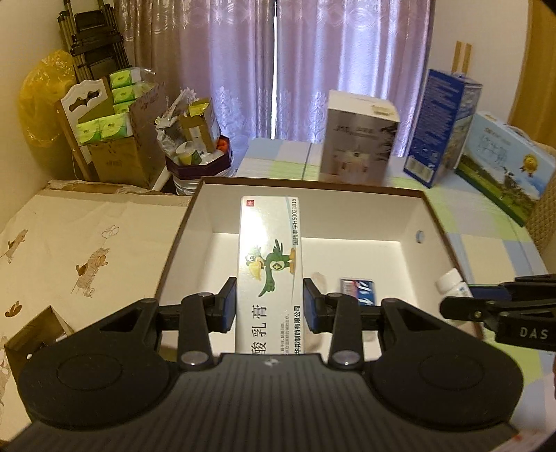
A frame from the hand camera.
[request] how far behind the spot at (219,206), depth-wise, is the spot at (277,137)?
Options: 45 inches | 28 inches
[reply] 45 inches
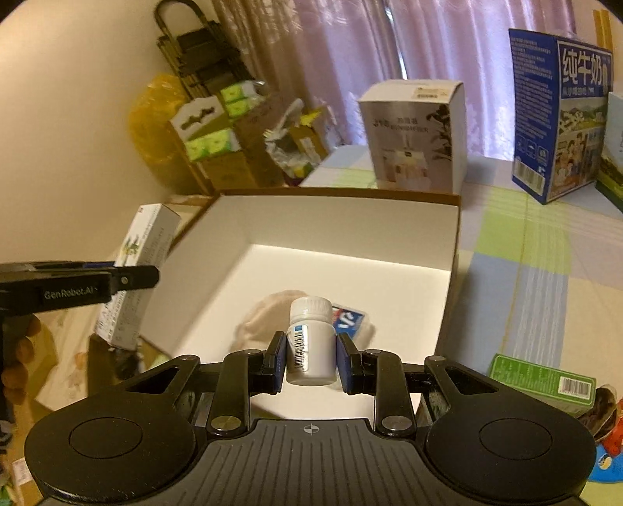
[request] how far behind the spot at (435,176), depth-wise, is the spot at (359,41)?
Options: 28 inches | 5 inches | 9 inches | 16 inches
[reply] 28 inches
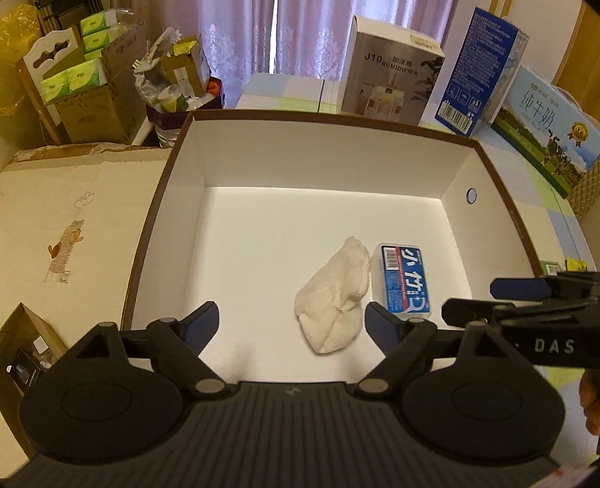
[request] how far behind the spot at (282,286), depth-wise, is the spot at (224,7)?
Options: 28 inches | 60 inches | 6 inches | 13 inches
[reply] 28 inches
